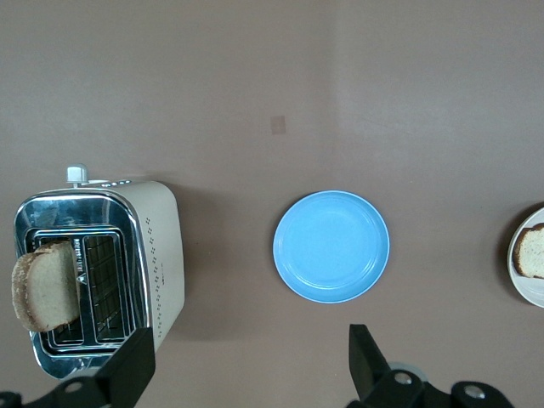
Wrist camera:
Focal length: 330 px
the bread slice left-right relation to gripper: left
the bread slice forward distance from tips along the approach axis: 20.3 centimeters
